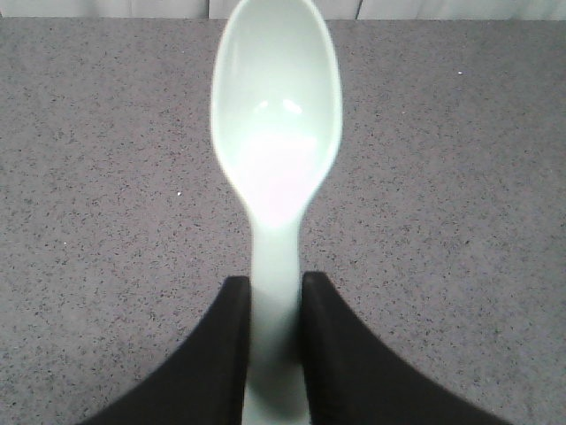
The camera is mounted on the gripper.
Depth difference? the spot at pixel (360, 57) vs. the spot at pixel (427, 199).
134 mm

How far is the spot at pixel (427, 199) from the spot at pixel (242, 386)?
436 mm

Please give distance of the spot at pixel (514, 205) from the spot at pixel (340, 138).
212 mm

